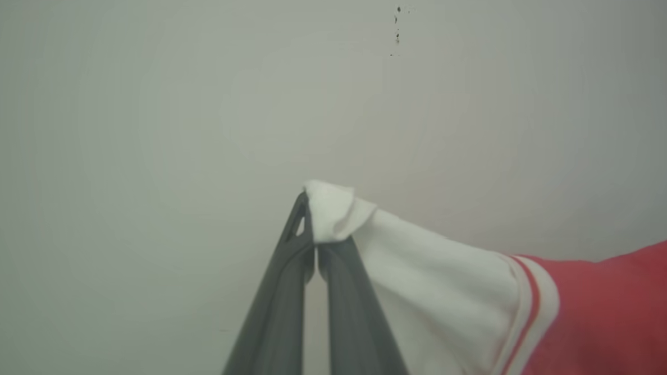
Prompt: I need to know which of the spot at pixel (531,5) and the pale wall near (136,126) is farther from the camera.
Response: The spot at pixel (531,5)

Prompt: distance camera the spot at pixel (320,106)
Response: 30.3 cm

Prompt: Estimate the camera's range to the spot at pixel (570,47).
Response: 37.0 cm

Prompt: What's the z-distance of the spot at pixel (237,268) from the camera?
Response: 33.1 cm

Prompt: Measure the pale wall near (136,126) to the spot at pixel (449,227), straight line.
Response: 38.6 cm

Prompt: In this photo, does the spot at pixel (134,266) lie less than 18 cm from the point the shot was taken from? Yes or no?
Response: No

